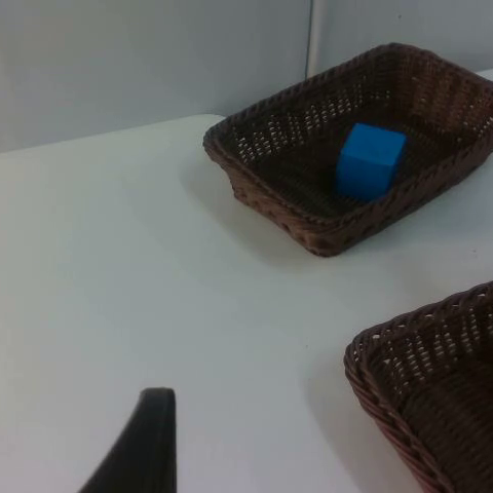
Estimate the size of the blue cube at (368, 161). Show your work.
Physical size ≈ 6.9 cm
Opposite edges: (358, 198), (378, 128)
Size in pixels = sqrt((378 - 358)^2 + (198 - 128)^2) = 73 px
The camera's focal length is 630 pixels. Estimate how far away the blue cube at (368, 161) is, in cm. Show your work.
Distance = focal length * physical size / size in pixels = 630 * 6.9 / 73 = 59.5 cm
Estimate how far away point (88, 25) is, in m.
0.664
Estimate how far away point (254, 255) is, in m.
0.607
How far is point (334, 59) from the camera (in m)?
0.765
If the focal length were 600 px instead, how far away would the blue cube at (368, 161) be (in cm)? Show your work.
Distance = focal length * physical size / size in pixels = 600 * 6.9 / 73 = 56.7 cm
